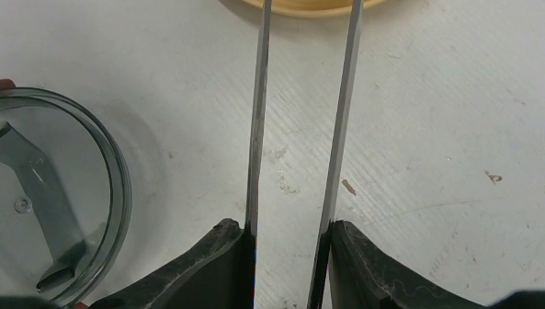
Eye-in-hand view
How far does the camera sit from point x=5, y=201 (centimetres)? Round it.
approx. 29 cm
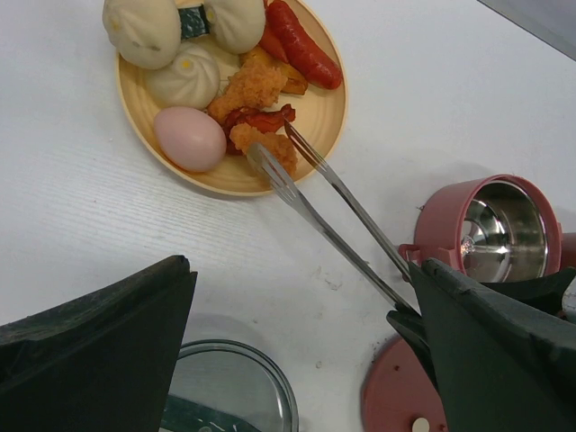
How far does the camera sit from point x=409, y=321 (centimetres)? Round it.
approx. 27 cm
